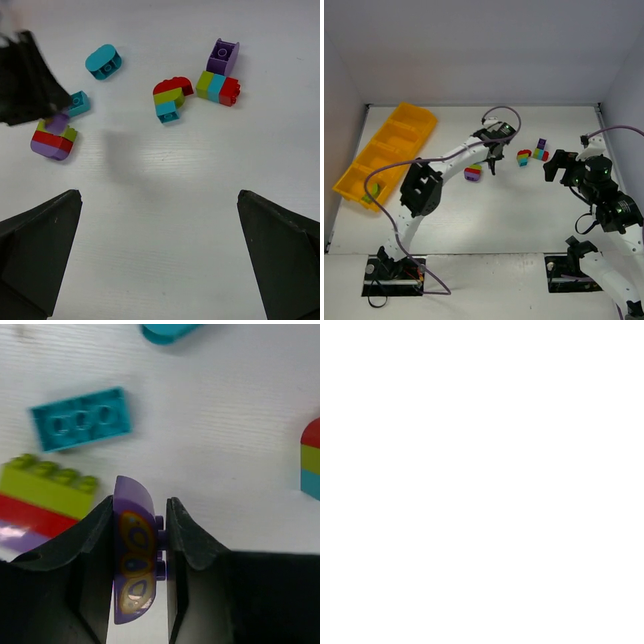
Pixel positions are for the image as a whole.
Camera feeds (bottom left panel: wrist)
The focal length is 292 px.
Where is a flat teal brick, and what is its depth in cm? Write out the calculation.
Location: (81, 418)
Opposite edges: (36, 431), (129, 408)
Size in the image = sqrt((129 - 36)^2 + (431 - 408)^2) = 96 px
True size ≈ 6.3 cm
Distance = focal length * true size / size in the image = 292 * 6.3 / 96 = 19.2 cm
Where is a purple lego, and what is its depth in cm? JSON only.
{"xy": [134, 566], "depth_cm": 12.5}
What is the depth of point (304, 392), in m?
0.211
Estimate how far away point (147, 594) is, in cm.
12.8
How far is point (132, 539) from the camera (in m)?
0.123
